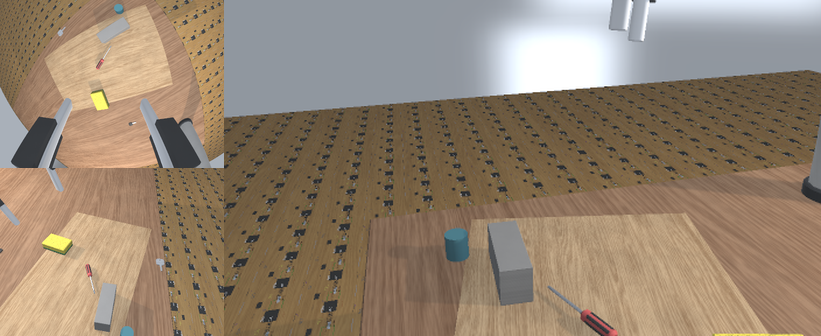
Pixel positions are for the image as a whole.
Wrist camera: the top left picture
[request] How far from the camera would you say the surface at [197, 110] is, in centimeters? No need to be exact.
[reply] 40
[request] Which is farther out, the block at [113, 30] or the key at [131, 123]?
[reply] key
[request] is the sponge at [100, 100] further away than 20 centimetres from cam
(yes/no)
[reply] yes
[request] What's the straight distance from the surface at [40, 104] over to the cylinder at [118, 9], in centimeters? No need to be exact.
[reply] 75
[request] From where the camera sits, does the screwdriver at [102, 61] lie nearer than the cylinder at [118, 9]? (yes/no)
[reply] no
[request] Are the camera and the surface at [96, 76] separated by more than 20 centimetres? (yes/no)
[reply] yes
